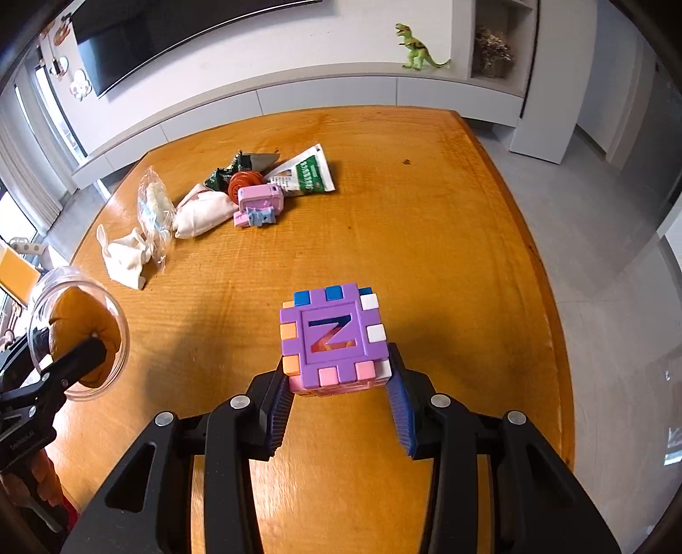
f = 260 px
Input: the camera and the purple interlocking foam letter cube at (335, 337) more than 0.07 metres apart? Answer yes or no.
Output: yes
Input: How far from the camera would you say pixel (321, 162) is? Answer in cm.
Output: 26.6 centimetres
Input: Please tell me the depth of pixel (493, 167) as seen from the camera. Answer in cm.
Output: 27.2 centimetres
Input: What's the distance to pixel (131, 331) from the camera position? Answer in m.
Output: 0.207 metres
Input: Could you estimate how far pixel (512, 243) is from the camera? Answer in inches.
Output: 8.3 inches
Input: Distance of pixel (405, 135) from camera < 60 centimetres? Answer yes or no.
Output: yes
